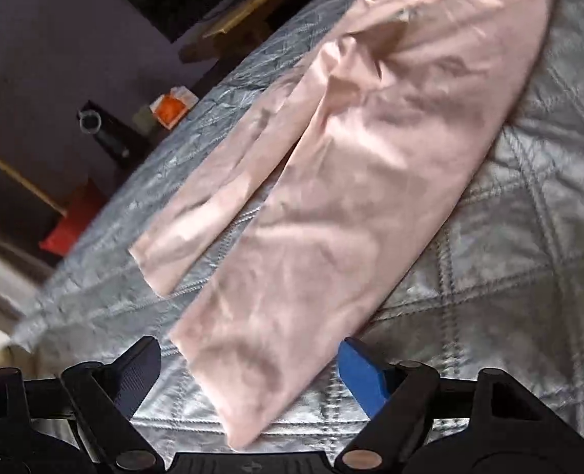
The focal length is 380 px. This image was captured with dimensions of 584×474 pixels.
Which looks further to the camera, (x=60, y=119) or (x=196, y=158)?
(x=60, y=119)

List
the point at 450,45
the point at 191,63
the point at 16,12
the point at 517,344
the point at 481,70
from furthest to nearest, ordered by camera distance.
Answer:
the point at 191,63 > the point at 16,12 > the point at 450,45 > the point at 481,70 > the point at 517,344

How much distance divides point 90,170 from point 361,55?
125.8cm

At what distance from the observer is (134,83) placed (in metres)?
1.23

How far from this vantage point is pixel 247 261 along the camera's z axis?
240 mm

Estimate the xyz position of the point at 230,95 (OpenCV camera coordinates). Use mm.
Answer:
(-76, -184, 470)

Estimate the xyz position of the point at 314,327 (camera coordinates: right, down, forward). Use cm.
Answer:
(1.1, 4.3, 17.9)

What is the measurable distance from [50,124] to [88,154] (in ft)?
0.62

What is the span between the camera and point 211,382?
0.636ft

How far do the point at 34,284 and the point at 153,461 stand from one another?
3.824 feet

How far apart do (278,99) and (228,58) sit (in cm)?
101.2

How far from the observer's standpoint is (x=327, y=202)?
0.750ft

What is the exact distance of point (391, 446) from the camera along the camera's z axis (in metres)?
0.07

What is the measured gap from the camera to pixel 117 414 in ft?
0.23

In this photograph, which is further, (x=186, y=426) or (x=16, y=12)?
(x=16, y=12)

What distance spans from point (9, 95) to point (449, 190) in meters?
1.40

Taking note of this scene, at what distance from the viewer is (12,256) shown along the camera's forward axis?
93.8 centimetres

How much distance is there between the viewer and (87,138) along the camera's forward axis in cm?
120.1

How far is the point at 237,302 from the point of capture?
0.22 metres

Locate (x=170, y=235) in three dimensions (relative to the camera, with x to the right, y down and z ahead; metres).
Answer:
(-0.110, -0.002, 0.335)

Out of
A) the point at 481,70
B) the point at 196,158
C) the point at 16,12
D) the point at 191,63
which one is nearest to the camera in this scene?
the point at 481,70

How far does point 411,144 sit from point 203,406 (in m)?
0.18

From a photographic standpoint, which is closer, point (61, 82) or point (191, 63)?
point (61, 82)
